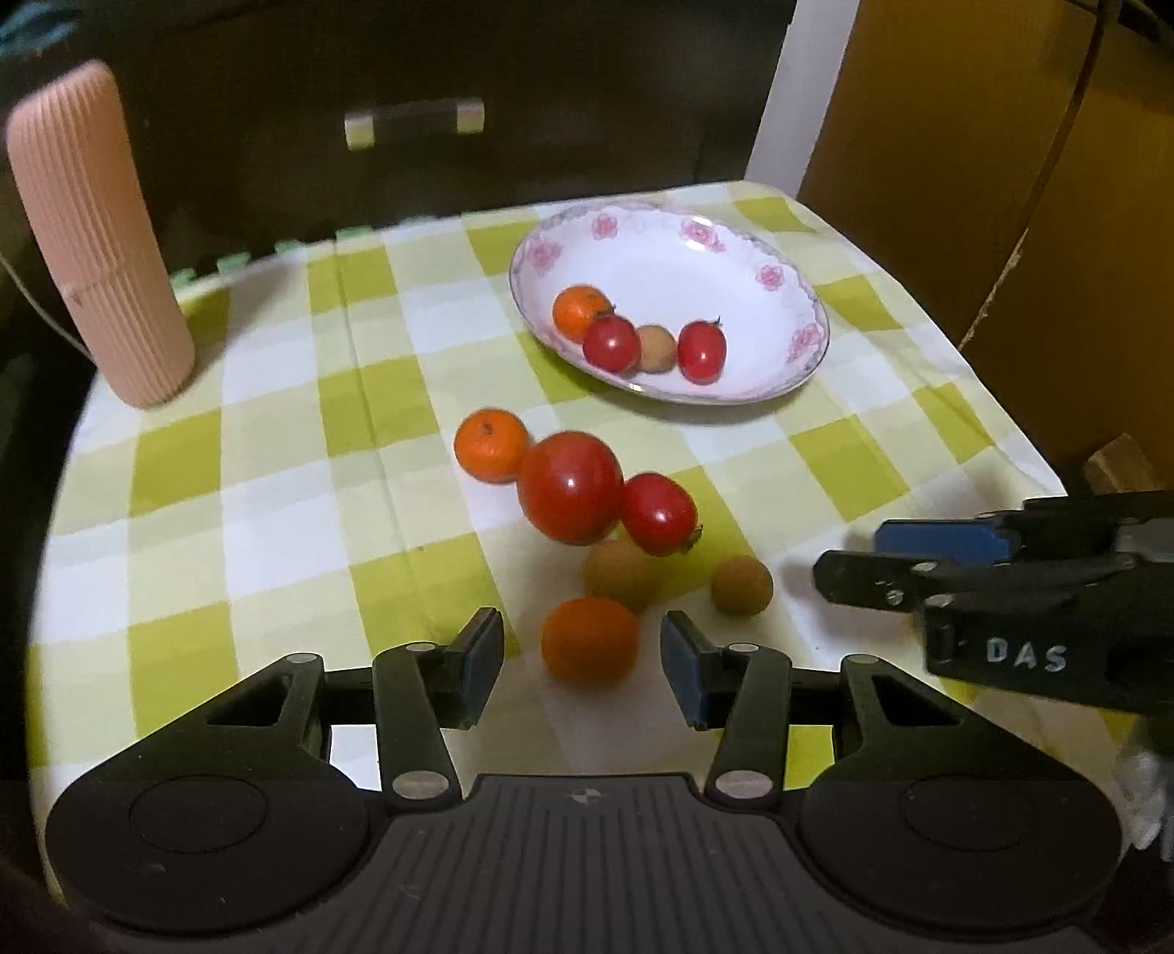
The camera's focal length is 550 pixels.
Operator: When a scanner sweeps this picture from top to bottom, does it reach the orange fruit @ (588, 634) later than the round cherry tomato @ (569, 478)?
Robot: Yes
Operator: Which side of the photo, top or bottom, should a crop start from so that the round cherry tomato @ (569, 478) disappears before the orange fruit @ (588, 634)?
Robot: Top
